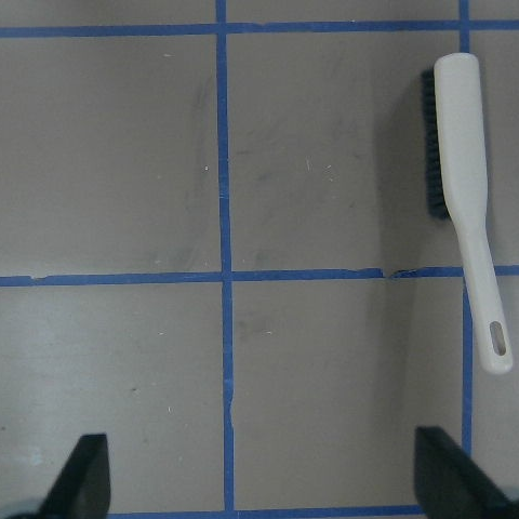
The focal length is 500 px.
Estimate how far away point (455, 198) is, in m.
0.44
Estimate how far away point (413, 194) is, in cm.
48.9
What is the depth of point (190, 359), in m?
0.49
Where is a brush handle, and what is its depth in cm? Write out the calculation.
Position in the image: (493, 345)
Edges: (473, 228), (497, 373)
Apparent size = √((497 − 473)² + (373 − 228)²) = 147 px
Physical size ≈ 12.3 cm
Distance = focal length × physical size ÷ apparent size = 500 × 12.3 ÷ 147 = 41.8 cm
